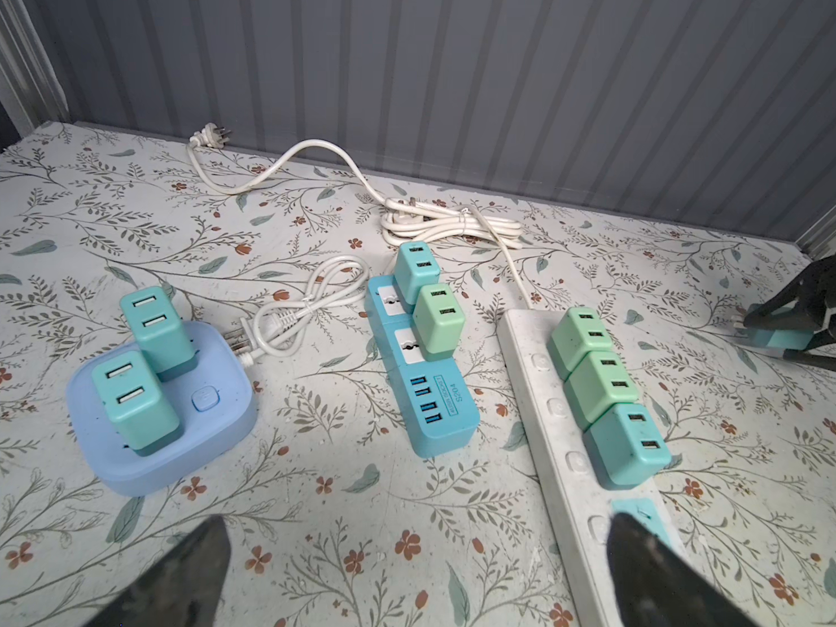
**When pixel columns are numbered from the left, which object has the smaller column index, the teal plug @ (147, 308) or the light blue cube socket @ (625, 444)?**
The teal plug

**Going to the teal plug after the light blue cube socket, would the gripper head left or right?**
Left

**Does a band rising from the image's bottom edge touch the light blue cube socket before it touches the teal plug?**
Yes

